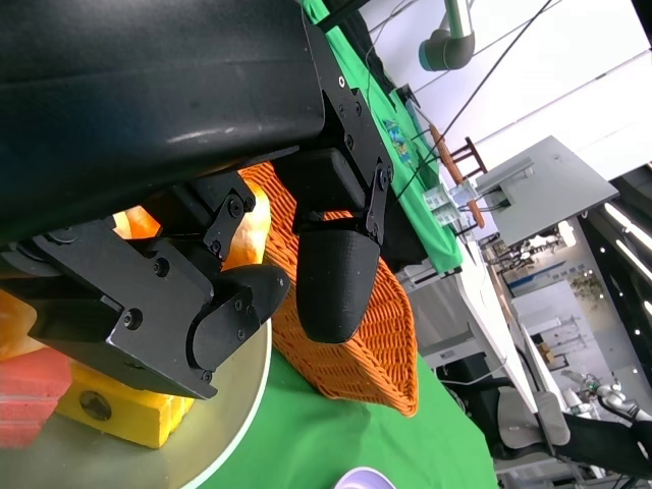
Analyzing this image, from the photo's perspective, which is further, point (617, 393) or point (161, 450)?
point (617, 393)

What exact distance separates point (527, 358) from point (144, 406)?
2404mm

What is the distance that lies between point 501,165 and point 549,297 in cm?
399.0

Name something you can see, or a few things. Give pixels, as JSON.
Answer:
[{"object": "yellow cake", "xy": [112, 413]}]

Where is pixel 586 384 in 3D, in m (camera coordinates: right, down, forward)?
(1.472, 0.810, 2.294)

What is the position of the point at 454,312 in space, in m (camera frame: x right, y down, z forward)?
(0.406, 0.224, 1.334)

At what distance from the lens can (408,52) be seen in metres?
1.788

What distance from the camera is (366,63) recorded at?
106.4 centimetres

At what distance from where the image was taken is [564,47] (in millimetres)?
1647

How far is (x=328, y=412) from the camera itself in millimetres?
411

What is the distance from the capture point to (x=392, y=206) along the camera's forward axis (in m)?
0.990

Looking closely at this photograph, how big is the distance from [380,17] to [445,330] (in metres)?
1.342

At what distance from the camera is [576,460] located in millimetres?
1734

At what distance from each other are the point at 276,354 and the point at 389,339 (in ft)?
0.506

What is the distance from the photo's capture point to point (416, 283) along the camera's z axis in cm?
108.2

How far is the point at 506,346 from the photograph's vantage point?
1.347m

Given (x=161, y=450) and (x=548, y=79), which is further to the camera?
(x=548, y=79)

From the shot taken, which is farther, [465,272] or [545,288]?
[545,288]
